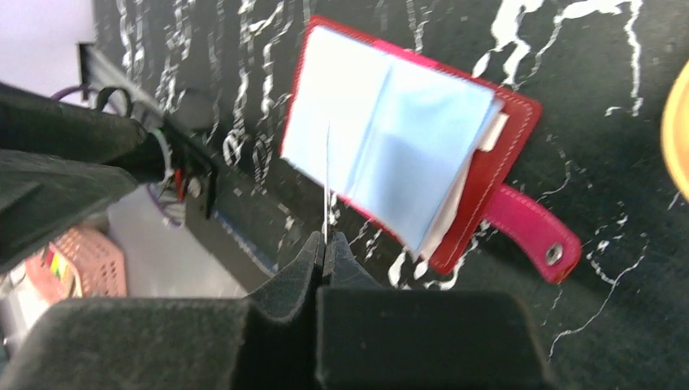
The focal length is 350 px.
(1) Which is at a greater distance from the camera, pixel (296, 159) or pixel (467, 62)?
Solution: pixel (296, 159)
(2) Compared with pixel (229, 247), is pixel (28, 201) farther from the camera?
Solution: no
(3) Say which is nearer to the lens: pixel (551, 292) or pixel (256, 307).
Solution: pixel (256, 307)
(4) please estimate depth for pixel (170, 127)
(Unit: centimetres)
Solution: 41.3 cm
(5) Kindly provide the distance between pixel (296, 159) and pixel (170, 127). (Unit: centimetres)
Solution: 23.6 cm
